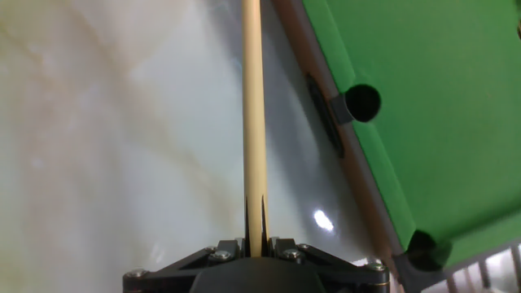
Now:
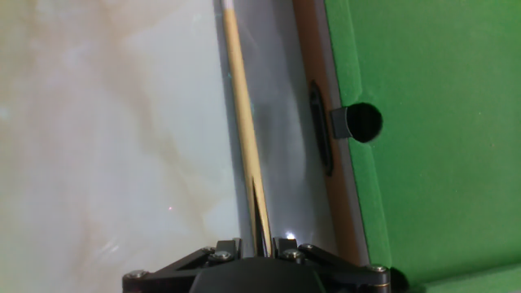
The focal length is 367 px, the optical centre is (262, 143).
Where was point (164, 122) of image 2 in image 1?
[180, 140]
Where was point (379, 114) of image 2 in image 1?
[376, 91]
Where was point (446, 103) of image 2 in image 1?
[438, 67]
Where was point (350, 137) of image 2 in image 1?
[353, 119]
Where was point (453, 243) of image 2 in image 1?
[471, 196]
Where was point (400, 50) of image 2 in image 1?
[384, 27]
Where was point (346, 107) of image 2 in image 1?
[343, 94]
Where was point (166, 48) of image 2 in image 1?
[166, 72]
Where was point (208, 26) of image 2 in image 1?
[200, 43]
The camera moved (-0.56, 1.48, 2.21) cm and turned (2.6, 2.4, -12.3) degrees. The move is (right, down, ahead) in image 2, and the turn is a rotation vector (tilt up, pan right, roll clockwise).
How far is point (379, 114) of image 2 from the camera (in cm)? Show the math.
In image 1: (376, 91)
Lens distortion: small
Without the rotation = (376, 91) rotated by (-2.6, -2.4, 12.3) degrees = (366, 132)
Disparity in y = 132 - 114 = 18 px
Pixels from centre = 132 - 143 = -11 px
Depth = (focal length * move down - pixels from centre * move ahead) / disparity = (367 * 1.48 - (-11) * 2.21) / 18 = (543.16 - (-24.31)) / 18 = 567.47 / 18 = 31.5 cm
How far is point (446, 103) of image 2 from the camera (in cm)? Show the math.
In image 1: (438, 67)
Lens distortion: small
Without the rotation = (438, 67) rotated by (-2.6, -2.4, 12.3) degrees = (429, 122)
Disparity in y = 122 - 103 = 19 px
Pixels from centre = 122 - 143 = -21 px
Depth = (focal length * move down - pixels from centre * move ahead) / disparity = (367 * 1.48 - (-21) * 2.21) / 19 = (543.16 - (-46.41)) / 19 = 589.57 / 19 = 31.0 cm
